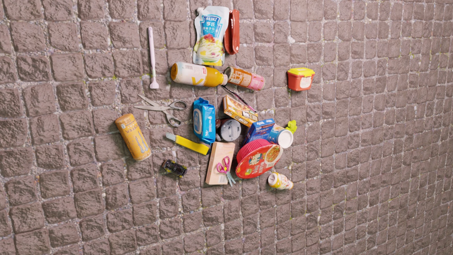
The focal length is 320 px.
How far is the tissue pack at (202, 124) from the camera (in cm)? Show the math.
Opposite edges: (205, 99), (205, 143)
Real size ~ 14.7 cm
Apparent size = 143 - 99 = 44 px
Depth = focal length * real size / apparent size = 320 * 14.7 / 44 = 106.9 cm
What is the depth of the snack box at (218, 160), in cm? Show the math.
Opposite edges: (224, 142), (215, 185)
Real size ~ 15.8 cm
Apparent size = sqrt((224 - 215)**2 + (185 - 142)**2) = 44 px
Depth = focal length * real size / apparent size = 320 * 15.8 / 44 = 114.9 cm
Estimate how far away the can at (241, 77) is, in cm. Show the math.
Opposite edges: (223, 72), (264, 84)
Real size ~ 15.3 cm
Apparent size = sqrt((264 - 223)**2 + (84 - 72)**2) = 43 px
Depth = focal length * real size / apparent size = 320 * 15.3 / 43 = 113.9 cm
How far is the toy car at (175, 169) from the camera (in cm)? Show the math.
Opposite edges: (163, 162), (185, 173)
Real size ~ 8.7 cm
Apparent size = sqrt((185 - 163)**2 + (173 - 162)**2) = 25 px
Depth = focal length * real size / apparent size = 320 * 8.7 / 25 = 111.4 cm
